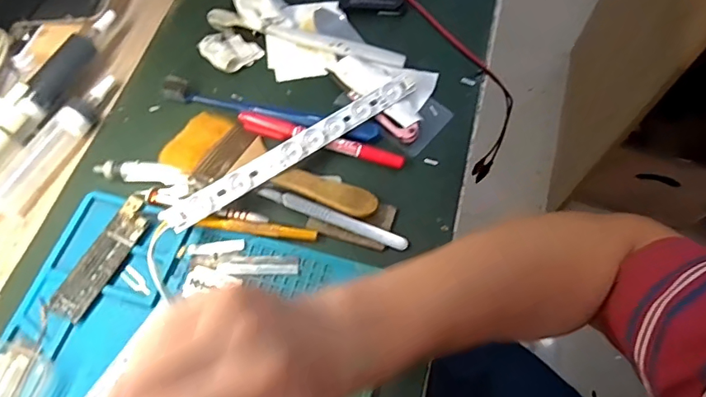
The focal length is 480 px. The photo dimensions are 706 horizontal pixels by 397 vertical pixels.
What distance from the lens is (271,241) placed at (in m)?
0.348

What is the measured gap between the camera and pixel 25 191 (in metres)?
0.364

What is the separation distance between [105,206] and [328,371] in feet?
0.852

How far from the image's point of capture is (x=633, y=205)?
3.639 ft

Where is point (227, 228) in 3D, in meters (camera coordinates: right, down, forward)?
(-0.092, 0.022, 0.347)

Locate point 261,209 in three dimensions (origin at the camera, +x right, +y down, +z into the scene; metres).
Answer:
(-0.069, 0.008, 0.356)

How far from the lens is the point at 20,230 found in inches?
14.27

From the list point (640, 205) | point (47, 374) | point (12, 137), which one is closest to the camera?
point (47, 374)

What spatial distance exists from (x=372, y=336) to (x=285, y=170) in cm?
16.5

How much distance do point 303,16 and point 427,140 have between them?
0.171 m

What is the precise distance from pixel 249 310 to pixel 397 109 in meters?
0.253

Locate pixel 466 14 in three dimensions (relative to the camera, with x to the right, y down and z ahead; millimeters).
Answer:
(118, -193, 497)

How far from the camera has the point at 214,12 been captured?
43.5cm

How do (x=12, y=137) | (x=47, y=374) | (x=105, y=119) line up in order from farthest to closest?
1. (x=105, y=119)
2. (x=12, y=137)
3. (x=47, y=374)

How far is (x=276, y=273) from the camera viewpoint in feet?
1.102

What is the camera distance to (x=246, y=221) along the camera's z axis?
349mm

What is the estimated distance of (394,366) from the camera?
0.236 m

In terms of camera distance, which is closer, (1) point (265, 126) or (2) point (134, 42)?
(1) point (265, 126)

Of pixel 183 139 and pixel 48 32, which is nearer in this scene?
pixel 183 139

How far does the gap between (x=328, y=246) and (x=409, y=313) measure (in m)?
0.109

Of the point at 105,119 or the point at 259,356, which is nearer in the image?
the point at 259,356

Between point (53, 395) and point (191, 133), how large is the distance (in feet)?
0.656

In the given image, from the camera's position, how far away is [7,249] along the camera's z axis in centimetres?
36.0
